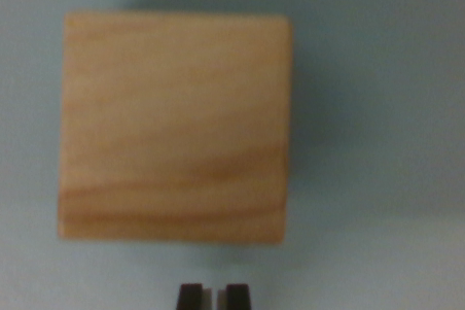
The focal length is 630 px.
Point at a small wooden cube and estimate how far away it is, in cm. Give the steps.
Position in the image: (176, 98)
Edge pixels: (62, 123), (288, 130)
Size in the image = sqrt((288 - 62)**2 + (130 - 123)**2) = 226 px
Physical size ~ 4.3 cm
Depth = focal length * physical size / size in the image = 630 * 4.3 / 226 = 12.0 cm
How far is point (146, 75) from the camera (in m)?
0.119
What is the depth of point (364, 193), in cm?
16.5
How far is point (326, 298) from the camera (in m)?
0.167
